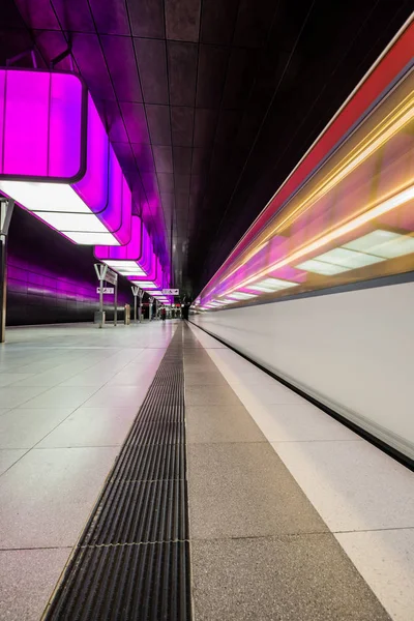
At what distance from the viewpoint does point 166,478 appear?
178 centimetres

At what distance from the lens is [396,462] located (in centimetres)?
191

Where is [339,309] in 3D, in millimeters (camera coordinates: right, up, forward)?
(1150, 4, 2678)

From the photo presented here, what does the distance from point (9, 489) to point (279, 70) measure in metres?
6.15

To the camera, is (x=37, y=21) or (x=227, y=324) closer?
(x=37, y=21)

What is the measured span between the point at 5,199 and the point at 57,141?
5.11m

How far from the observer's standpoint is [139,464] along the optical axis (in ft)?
6.37

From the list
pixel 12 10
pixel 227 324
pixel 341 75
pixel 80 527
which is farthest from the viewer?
pixel 227 324

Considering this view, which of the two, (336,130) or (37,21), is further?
(37,21)

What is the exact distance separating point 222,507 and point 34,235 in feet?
71.6

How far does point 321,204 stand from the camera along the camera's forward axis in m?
3.15

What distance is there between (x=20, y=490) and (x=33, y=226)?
68.4ft

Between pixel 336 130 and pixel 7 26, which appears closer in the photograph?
pixel 336 130

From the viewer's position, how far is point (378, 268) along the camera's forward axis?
220cm

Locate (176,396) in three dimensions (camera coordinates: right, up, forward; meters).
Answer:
(-0.35, -0.99, 3.55)

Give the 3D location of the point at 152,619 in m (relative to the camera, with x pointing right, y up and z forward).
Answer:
(-0.17, -0.94, 0.94)

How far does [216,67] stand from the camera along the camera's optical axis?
16.1ft

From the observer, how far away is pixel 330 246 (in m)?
2.96

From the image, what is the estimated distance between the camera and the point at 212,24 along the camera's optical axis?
416cm

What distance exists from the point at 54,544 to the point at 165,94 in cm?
652

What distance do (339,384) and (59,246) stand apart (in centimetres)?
2385

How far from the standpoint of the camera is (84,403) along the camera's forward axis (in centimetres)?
319

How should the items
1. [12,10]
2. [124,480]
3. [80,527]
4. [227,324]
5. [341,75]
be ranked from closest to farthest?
[80,527]
[124,480]
[12,10]
[341,75]
[227,324]
